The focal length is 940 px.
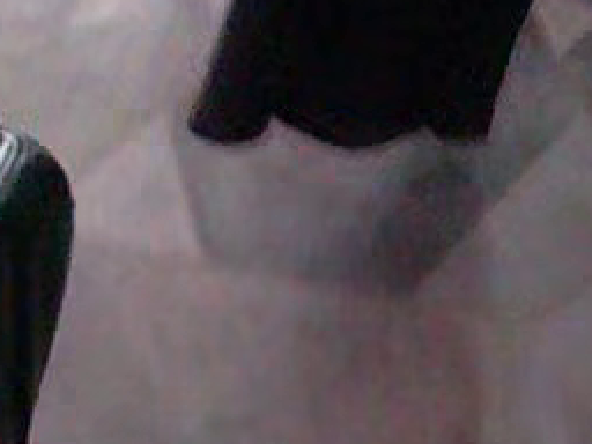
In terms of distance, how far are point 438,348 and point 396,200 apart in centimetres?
15.1

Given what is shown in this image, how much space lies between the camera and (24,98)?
36.40 inches

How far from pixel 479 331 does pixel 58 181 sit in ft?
2.67

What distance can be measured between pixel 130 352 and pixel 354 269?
0.720ft

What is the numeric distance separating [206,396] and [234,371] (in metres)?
0.03

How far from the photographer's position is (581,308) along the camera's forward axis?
90.4 cm

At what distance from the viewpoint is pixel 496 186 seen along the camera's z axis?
0.95m

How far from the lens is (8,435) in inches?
3.39

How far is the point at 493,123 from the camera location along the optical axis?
0.99 meters

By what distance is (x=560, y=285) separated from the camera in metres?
0.91

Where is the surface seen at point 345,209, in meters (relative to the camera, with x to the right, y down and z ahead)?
(0.048, -0.013, 0.918)

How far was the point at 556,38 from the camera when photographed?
1.06m

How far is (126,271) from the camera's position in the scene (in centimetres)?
85.9

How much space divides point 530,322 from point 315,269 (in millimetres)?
208

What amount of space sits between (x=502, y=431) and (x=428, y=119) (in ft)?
0.93

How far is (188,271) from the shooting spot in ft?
2.85

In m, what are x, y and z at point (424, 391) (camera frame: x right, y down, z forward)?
(0.114, 0.150, 0.854)

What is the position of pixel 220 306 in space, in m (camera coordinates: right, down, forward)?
(-0.068, 0.075, 0.859)
